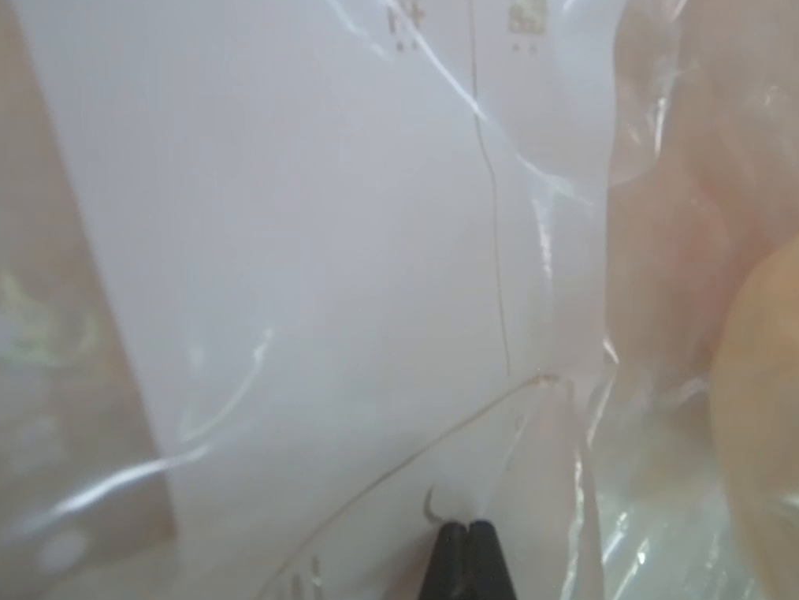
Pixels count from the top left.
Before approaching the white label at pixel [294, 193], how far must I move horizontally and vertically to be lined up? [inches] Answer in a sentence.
You'd go 1.0 in to the left and 2.3 in up.
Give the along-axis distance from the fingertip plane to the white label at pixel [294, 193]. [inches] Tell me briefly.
Approximately 0.4 in.
